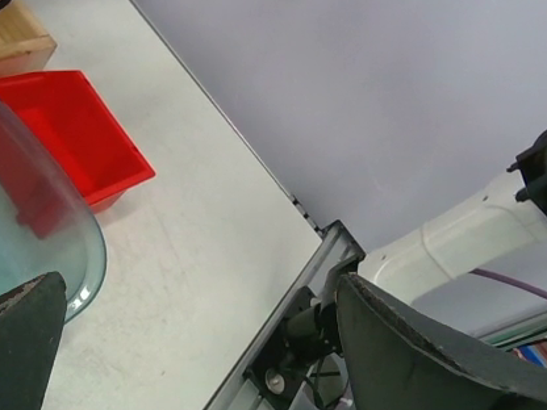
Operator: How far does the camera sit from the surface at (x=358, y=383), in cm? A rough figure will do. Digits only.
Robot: 13
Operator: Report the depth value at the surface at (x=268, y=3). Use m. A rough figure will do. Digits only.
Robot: 0.82
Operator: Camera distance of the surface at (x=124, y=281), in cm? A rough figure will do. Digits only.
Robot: 53
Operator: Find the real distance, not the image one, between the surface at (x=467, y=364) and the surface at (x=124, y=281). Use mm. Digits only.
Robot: 483
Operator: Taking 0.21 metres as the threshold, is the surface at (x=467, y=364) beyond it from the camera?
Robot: Nope
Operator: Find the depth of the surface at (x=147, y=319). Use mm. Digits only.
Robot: 525
